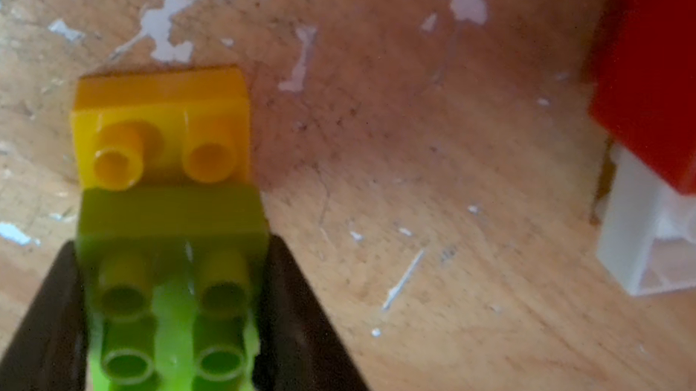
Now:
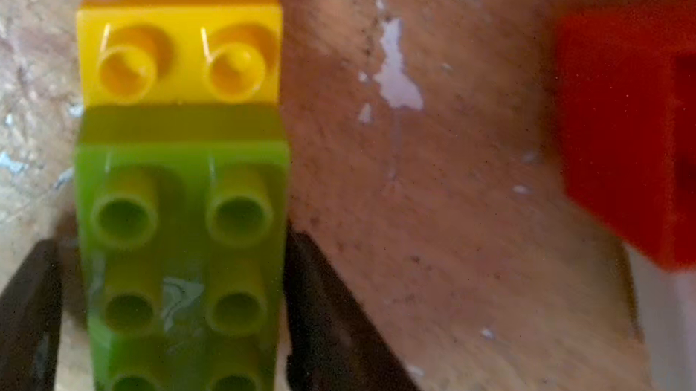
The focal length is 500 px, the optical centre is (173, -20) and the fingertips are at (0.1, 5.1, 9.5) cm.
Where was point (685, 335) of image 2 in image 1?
[648, 229]
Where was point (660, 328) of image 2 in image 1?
[625, 220]
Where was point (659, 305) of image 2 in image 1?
[633, 204]
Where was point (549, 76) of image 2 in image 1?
[606, 9]
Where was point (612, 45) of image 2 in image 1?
out of view
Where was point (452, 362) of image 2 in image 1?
[436, 227]
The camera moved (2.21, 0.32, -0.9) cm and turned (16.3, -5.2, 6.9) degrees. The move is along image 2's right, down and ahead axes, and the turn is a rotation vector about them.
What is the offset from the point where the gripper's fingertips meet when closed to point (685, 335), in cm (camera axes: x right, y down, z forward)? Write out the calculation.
Match in image 1: (648, 229)
Lens distortion: small
With the camera's turn undone = (648, 229) rotated by (-16.3, 5.2, -6.9) degrees = (910, 399)
Disparity in x = 910 - 685 = 225 px
Pixels from centre = 910 - 173 = 737 px
Depth = (focal length × move right - pixels from centre × move ahead) / disparity = (500 × 2.21 - 737 × (-0.9)) / 225 = (1105 - (-663.3)) / 225 = 1768.3 / 225 = 7.9 cm
Right of the camera ≈ 8.1 cm
Down from the camera ≈ 5.3 cm
Offset = (right, down, depth) - fingertips = (8.1, 5.3, 7.9) - (0.1, 5.1, 9.5) = (8.0, 0.2, -1.6) cm
Between the fingers? no
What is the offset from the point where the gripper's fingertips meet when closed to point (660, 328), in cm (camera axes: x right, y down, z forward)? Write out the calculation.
Match in image 1: (625, 220)
Lens distortion: small
With the camera's turn undone = (625, 220) rotated by (-16.3, 5.2, -6.9) degrees = (870, 387)
Disparity in x = 870 - 660 = 210 px
Pixels from centre = 870 - 173 = 697 px
Depth = (focal length × move right - pixels from centre × move ahead) / disparity = (500 × 2.21 - 697 × (-0.9)) / 210 = (1105 - (-627.3)) / 210 = 1732.3 / 210 = 8.2 cm
Right of the camera ≈ 8.1 cm
Down from the camera ≈ 5.4 cm
Offset = (right, down, depth) - fingertips = (8.1, 5.4, 8.2) - (0.1, 5.1, 9.5) = (8.0, 0.3, -1.3) cm
Between the fingers? no
